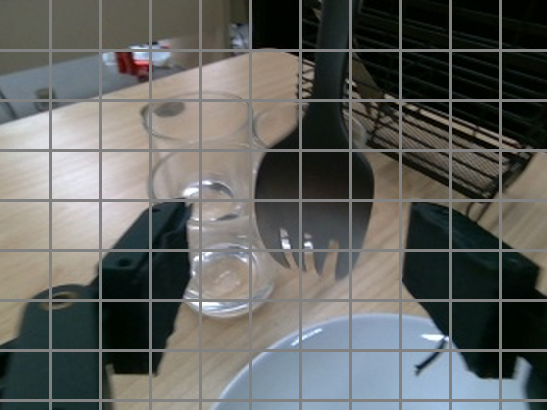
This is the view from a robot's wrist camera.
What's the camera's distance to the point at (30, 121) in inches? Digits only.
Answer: 15.8
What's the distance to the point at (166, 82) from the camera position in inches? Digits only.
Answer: 19.1
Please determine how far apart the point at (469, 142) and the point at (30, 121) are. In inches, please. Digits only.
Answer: 18.5
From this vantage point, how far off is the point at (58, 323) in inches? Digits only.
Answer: 2.3
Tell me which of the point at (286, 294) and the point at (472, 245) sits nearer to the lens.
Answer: point at (472, 245)
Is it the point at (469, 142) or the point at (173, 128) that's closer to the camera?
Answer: point at (173, 128)
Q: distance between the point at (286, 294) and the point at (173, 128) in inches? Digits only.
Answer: 5.6
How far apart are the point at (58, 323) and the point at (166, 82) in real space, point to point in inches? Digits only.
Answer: 18.7
